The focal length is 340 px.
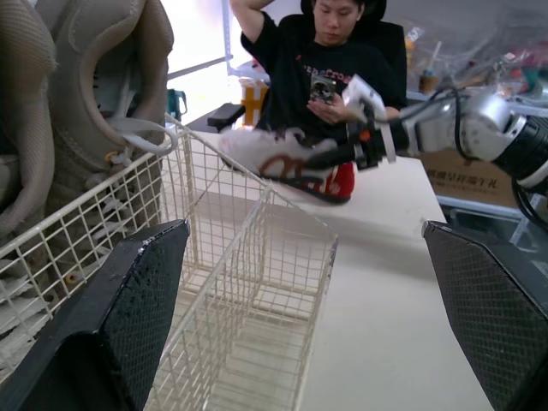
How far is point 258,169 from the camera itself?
46.7 centimetres

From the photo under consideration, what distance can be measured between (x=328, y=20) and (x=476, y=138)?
35.56 inches

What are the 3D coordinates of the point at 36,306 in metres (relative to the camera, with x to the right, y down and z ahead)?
(-0.128, 0.055, 0.179)

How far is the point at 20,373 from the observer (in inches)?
2.01

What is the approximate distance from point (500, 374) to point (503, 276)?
20 millimetres

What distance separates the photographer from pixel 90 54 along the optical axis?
169mm

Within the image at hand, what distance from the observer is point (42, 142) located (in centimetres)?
14.9

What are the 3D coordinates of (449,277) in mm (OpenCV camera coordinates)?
(45, 19, 86)

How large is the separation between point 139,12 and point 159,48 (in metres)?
0.023

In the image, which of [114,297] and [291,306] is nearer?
[114,297]

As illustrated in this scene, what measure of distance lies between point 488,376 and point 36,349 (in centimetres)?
8.6

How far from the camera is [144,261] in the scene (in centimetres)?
7.0

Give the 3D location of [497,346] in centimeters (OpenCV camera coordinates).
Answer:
(4.5, 2.9, 6.8)

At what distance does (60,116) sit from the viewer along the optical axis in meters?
0.172

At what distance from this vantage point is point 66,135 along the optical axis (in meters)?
0.175

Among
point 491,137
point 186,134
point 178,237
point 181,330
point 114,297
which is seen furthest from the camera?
point 491,137

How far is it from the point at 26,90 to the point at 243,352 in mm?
264

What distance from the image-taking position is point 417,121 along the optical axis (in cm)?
41.2

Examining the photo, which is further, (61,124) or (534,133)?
(534,133)

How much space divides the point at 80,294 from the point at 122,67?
177mm

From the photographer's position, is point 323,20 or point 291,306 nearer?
point 291,306

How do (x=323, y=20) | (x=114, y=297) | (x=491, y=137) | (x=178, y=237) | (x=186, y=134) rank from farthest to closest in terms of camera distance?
(x=323, y=20) → (x=491, y=137) → (x=186, y=134) → (x=178, y=237) → (x=114, y=297)

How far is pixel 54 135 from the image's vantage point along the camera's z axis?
174 millimetres
